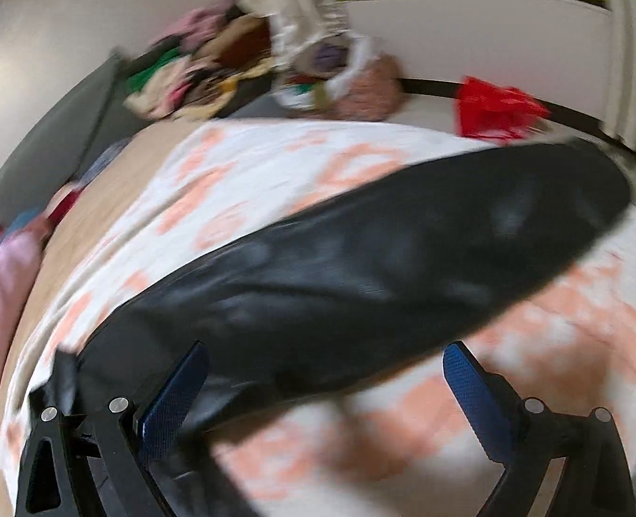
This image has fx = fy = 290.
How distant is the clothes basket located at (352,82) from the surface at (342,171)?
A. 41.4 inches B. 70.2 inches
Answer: A
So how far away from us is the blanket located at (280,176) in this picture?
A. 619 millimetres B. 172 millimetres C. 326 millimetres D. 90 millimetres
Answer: C
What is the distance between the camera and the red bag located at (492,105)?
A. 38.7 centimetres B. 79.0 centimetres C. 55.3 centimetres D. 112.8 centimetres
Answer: B
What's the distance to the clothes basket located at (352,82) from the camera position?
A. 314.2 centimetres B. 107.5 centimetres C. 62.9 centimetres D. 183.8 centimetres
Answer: B
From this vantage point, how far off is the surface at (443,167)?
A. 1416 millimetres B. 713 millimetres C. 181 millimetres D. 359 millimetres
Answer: C
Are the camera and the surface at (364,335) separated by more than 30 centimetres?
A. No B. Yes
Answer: A
